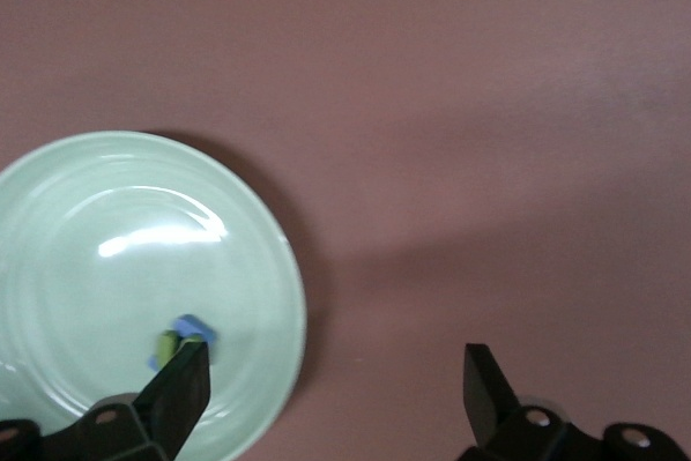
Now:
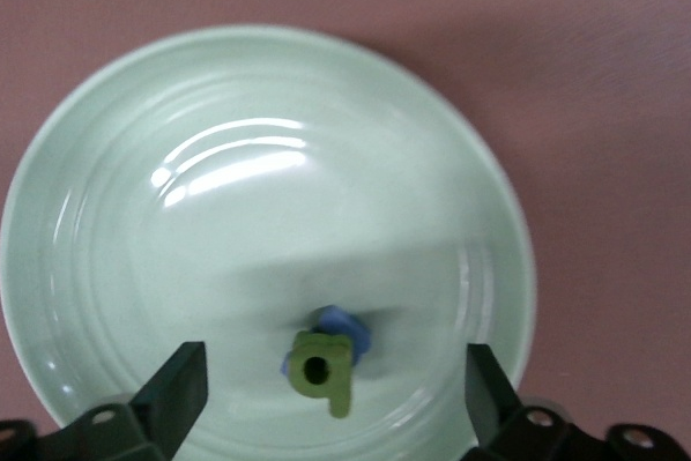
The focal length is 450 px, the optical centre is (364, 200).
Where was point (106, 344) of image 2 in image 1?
[24, 354]
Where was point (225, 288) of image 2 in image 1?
[112, 307]
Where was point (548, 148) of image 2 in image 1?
[325, 196]
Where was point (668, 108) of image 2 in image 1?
[401, 165]
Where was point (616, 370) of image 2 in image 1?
[398, 354]
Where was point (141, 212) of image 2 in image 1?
[51, 254]
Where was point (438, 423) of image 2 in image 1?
[262, 399]
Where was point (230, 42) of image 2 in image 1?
[99, 140]
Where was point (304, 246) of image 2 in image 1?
[165, 273]
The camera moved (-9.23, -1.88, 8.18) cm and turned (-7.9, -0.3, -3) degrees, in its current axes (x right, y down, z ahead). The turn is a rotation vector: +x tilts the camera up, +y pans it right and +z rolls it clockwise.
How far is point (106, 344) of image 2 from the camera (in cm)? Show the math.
Same point in image 1: (24, 354)
Lens distortion: small
With the camera's turn undone = (24, 354) rotated by (7.9, 0.3, 3) degrees = (33, 270)
Parallax in y = 270 - 344 = -74 px
Pixels from centre = 270 - 200 = 70 px
Depth = (focal length * move down - pixels from centre * move ahead) / parallax = (450 * (-1.88) - 70 * 8.18) / (-74) = (-846 - 572.6) / (-74) = -1418.6 / (-74) = 19.2 cm
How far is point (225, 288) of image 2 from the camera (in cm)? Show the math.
Same point in image 1: (112, 307)
Lens distortion: small
With the camera's turn undone = (112, 307) rotated by (7.9, 0.3, 3) degrees = (117, 230)
Parallax in x = 117 - 225 = -108 px
Pixels from centre = 117 - 364 = -247 px
Depth = (focal length * move right - pixels from centre * move ahead) / parallax = (450 * (-9.23) - (-247) * 8.18) / (-108) = (-4153.5 - (-2020.46)) / (-108) = -2133.04 / (-108) = 19.8 cm
